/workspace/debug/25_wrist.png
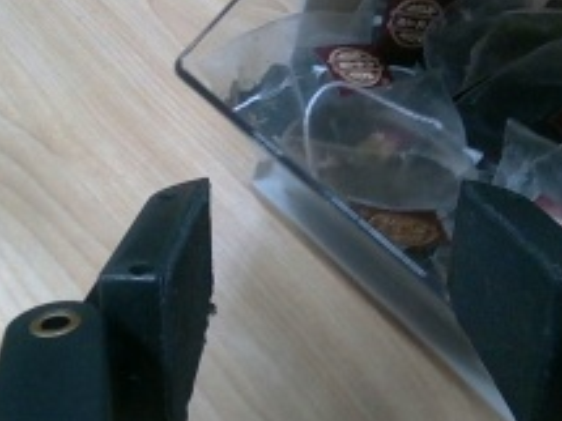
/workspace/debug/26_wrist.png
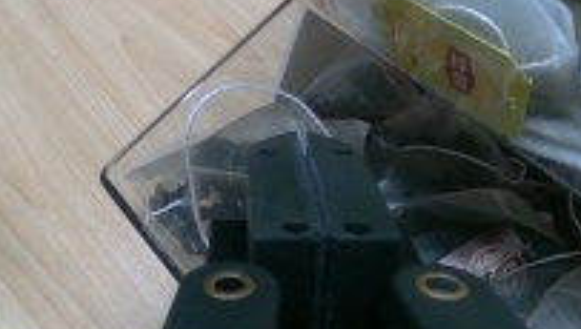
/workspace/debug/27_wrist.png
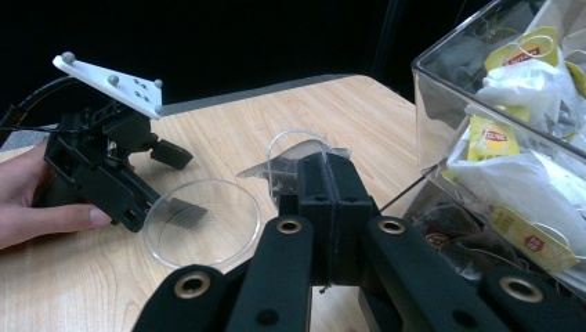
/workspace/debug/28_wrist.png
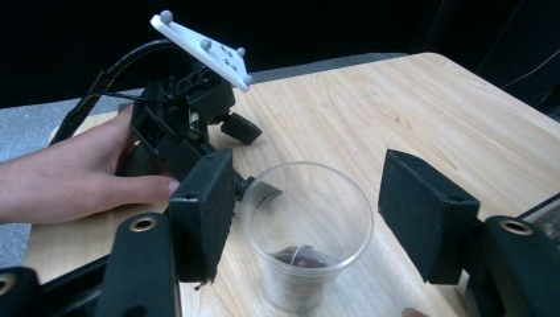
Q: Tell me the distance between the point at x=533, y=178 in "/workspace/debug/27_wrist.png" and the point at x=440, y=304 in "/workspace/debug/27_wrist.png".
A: Approx. 9.0 centimeters
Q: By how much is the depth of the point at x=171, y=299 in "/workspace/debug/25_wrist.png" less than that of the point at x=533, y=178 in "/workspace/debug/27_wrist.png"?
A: 3.6 centimeters
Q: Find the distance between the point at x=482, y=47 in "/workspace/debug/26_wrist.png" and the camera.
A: Approx. 10.2 centimeters
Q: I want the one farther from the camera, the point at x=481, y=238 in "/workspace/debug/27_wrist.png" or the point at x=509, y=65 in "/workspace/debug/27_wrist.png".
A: The point at x=481, y=238 in "/workspace/debug/27_wrist.png"
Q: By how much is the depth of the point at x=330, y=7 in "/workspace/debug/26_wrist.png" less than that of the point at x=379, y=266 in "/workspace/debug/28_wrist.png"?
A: 9.3 centimeters
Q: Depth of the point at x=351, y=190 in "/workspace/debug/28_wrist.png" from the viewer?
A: Approx. 16.4 centimeters
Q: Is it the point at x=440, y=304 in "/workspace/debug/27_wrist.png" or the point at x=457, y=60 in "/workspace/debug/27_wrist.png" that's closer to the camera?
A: The point at x=440, y=304 in "/workspace/debug/27_wrist.png"
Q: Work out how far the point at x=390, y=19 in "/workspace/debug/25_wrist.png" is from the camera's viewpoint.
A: Approx. 15.4 centimeters
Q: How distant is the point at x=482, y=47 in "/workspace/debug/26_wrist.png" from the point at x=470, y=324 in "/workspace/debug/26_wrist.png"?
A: Approx. 5.1 centimeters
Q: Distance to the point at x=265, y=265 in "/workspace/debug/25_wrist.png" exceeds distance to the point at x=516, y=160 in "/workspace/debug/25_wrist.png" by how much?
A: Approx. 7.0 centimeters
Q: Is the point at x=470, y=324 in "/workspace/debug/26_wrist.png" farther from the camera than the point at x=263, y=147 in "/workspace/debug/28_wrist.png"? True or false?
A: False
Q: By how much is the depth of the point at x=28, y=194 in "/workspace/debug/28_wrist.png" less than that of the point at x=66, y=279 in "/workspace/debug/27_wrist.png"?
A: 4.4 centimeters
